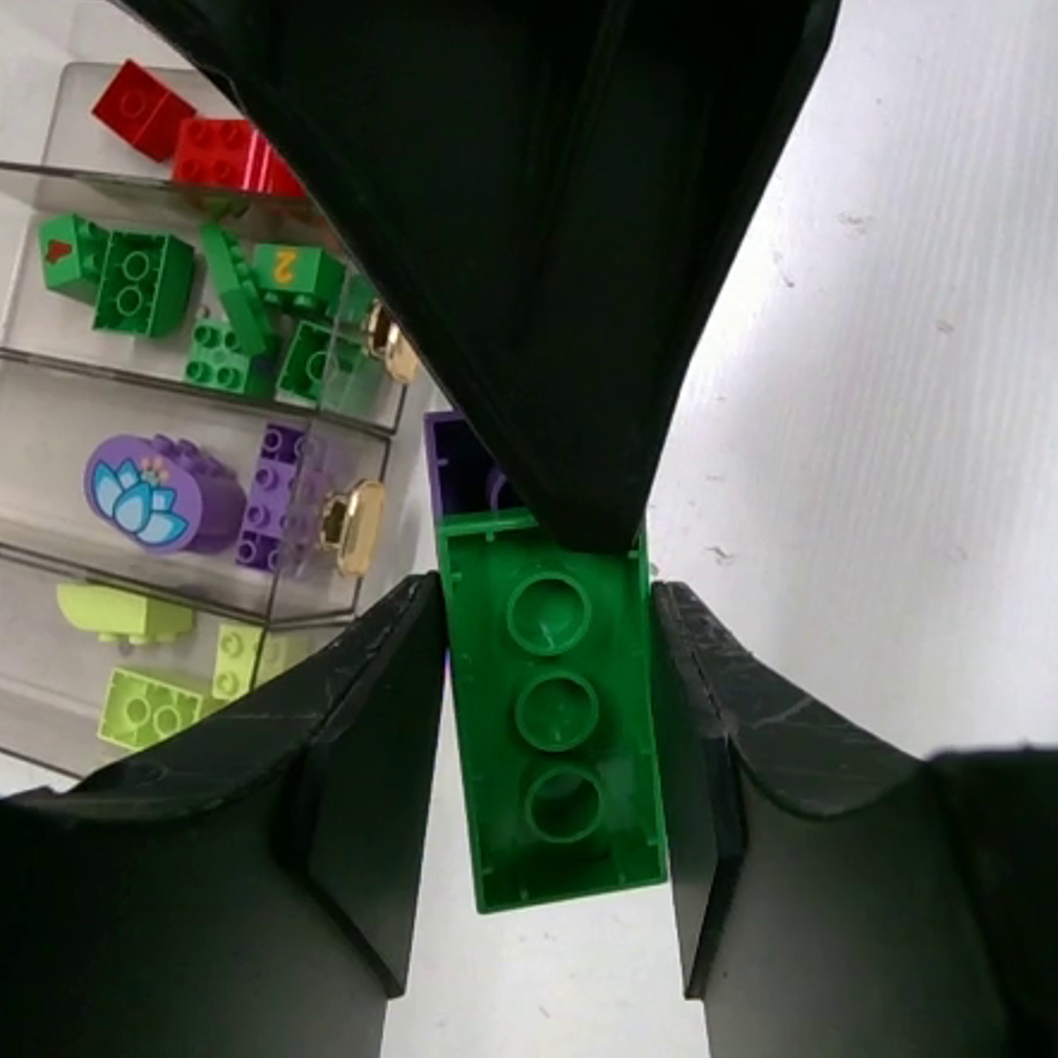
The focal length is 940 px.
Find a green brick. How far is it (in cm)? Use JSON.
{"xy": [73, 245], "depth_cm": 41.5}
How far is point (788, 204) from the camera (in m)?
0.370
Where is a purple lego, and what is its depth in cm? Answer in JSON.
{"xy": [178, 501], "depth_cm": 39.1}
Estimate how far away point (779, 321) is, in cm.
36.8
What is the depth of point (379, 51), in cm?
10.3
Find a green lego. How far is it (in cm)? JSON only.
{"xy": [147, 269], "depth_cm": 41.5}
